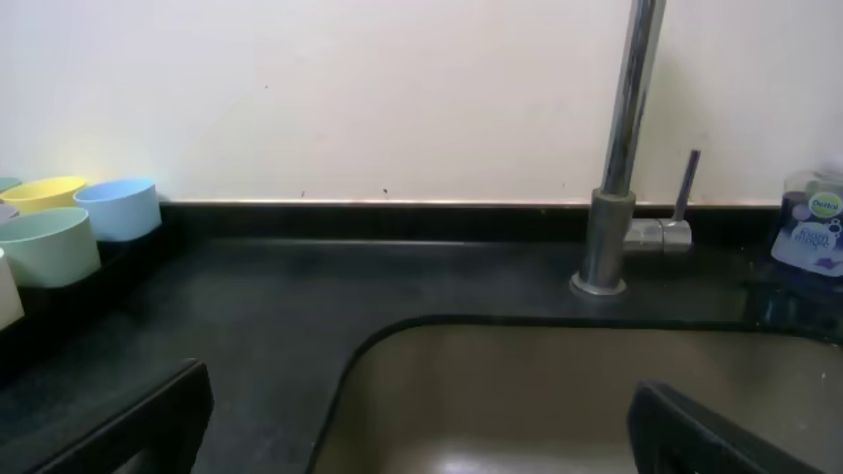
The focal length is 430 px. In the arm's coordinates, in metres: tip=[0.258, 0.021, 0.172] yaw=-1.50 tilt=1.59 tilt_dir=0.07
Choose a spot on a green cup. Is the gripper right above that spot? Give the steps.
Green cup: pixel (48, 242)
Going straight down, the gripper lands: below the picture
Gap right in the picture ≈ -0.328 m
Gap up in the picture ≈ 0.249 m
Picture right, in the arm's axes = (cos(yaw), sin(yaw)) = (cos(-1.50), sin(-1.50)) = (0.071, -0.997)
Picture up, in the arm's axes = (-sin(yaw), cos(yaw)) = (0.997, 0.071)
Move = gap right × picture right + gap up × picture up = -0.328 × (0.071, -0.997) + 0.249 × (0.997, 0.071) = (0.225, 0.345) m
New position = tip + move = (0.258, 0.021) + (0.225, 0.345) = (0.483, 0.366) m
Distance to move = √(0.225² + 0.345²) = 0.412 m
Lined up (within 0.02 m)? 0.412 ≥ 0.02, so no
